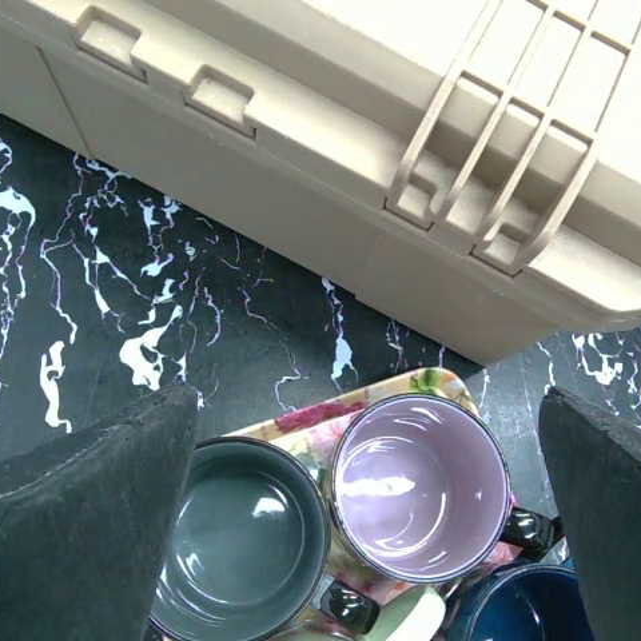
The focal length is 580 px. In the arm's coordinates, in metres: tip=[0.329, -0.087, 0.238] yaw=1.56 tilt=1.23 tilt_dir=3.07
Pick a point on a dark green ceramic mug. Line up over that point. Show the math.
Dark green ceramic mug: pixel (246, 577)
Where the gripper would land: (301, 477)
Error right in the picture: about -0.029 m
Error up in the picture: about -0.055 m
Picture right, in the arm's axes = (cos(yaw), sin(yaw)) = (cos(1.56), sin(1.56)) = (0.011, 1.000)
Picture up, in the arm's axes = (-sin(yaw), cos(yaw)) = (-1.000, 0.011)
Move = error right * picture right + error up * picture up = -0.029 * (0.011, 1.000) + (-0.055) * (-1.000, 0.011) = (0.055, -0.030) m
Goal = tip + move = (0.329, -0.087) + (0.055, -0.030) = (0.384, -0.117) m
Length of the move = sqrt(0.055^2 + (-0.030)^2) = 0.063 m
Lined up before moving (within 0.02 m)? 0.063 >= 0.02, so no
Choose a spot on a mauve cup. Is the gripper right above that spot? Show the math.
Mauve cup: pixel (426, 514)
Where the gripper would land: (301, 477)
Error right in the picture: about 0.060 m
Error up in the picture: about -0.023 m
Picture right, in the arm's axes = (cos(yaw), sin(yaw)) = (cos(1.56), sin(1.56)) = (0.011, 1.000)
Picture up, in the arm's axes = (-sin(yaw), cos(yaw)) = (-1.000, 0.011)
Move = error right * picture right + error up * picture up = 0.060 * (0.011, 1.000) + (-0.023) * (-1.000, 0.011) = (0.024, 0.060) m
Goal = tip + move = (0.329, -0.087) + (0.024, 0.060) = (0.353, -0.027) m
Length of the move = sqrt(0.024^2 + 0.060^2) = 0.065 m
Lined up (within 0.02 m)? 0.065 >= 0.02, so no
